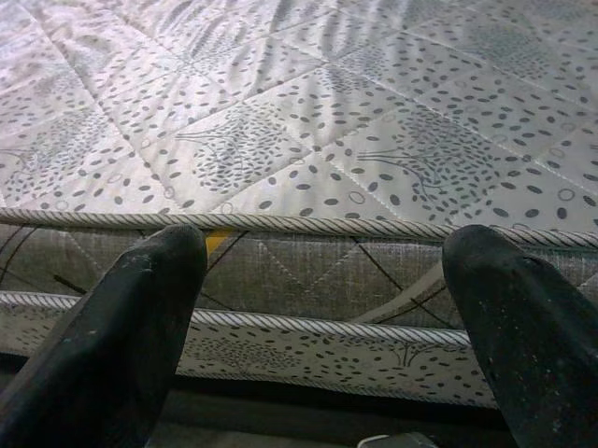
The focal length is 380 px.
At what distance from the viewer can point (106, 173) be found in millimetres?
284

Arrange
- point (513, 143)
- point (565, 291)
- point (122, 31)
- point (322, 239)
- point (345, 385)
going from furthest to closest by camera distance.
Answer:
point (122, 31) > point (345, 385) > point (513, 143) > point (322, 239) > point (565, 291)

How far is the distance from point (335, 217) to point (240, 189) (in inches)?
2.69

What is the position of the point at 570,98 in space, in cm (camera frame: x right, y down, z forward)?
(21.2, -9.8, 29.6)

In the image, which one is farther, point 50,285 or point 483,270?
point 50,285

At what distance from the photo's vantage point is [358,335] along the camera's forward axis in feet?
0.821

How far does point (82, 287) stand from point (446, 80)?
0.329 m

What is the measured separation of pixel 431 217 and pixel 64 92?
372 millimetres

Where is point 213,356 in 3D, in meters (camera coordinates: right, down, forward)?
(-0.074, 0.114, 0.324)

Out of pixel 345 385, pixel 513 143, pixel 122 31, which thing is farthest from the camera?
pixel 122 31

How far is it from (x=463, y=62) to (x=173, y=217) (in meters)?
0.286

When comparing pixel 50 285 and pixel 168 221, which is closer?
pixel 168 221

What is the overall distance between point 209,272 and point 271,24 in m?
0.325

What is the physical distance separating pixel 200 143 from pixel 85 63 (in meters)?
0.235

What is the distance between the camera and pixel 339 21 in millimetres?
422

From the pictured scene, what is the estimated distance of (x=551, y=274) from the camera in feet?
0.226

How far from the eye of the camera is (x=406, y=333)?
9.58 inches

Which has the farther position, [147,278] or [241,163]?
[241,163]

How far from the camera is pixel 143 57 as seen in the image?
0.414 meters

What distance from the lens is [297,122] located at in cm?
29.7

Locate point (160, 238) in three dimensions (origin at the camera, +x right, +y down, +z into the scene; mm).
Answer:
(-32, 4, 86)

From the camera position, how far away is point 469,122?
279 millimetres

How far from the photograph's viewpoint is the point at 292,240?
0.755 ft
